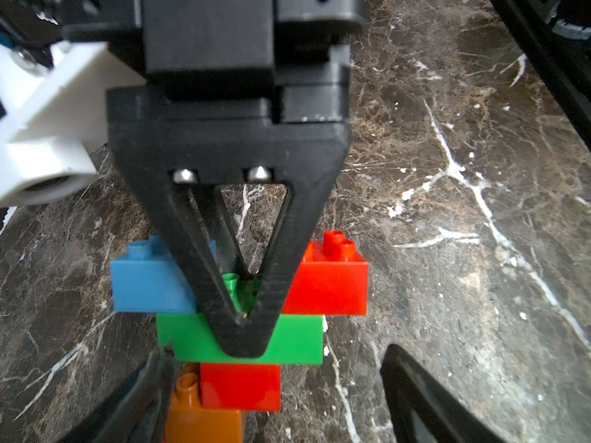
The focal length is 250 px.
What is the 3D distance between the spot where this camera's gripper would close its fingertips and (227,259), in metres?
0.05

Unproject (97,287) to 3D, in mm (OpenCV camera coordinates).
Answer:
(-226, 71, 265)

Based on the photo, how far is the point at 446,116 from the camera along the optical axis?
29.6cm

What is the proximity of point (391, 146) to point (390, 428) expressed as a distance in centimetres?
24.3

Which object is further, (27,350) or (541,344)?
(27,350)

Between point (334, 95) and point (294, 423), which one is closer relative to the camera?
point (334, 95)

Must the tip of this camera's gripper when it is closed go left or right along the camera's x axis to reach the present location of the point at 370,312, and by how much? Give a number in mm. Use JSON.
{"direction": "right", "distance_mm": 70}

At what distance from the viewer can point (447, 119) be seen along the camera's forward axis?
294 mm

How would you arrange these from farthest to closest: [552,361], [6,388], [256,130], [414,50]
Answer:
[414,50] → [6,388] → [552,361] → [256,130]

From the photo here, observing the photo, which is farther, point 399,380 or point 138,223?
point 138,223

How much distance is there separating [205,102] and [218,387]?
98 mm

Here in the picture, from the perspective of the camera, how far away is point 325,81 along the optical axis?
6.5 centimetres

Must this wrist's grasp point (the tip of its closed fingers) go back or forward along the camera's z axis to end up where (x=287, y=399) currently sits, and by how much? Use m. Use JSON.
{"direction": "forward", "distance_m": 0.102}

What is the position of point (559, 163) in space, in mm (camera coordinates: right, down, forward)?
(243, -51, 252)

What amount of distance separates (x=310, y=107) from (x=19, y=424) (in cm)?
36.5

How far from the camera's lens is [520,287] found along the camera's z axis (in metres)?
0.21

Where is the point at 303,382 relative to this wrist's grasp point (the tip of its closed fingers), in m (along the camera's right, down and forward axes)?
(0.014, 0.071, 0.105)

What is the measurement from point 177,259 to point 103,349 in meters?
0.24

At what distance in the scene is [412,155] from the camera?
280mm

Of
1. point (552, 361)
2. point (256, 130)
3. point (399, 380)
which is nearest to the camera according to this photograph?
point (256, 130)

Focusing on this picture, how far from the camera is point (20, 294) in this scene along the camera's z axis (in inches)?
10.85

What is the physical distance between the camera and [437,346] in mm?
202

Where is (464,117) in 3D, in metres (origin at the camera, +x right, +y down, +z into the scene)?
(0.186, -0.108, 0.291)

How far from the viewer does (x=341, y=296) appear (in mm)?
92

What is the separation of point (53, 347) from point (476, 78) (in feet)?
1.82

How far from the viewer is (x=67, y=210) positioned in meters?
0.33
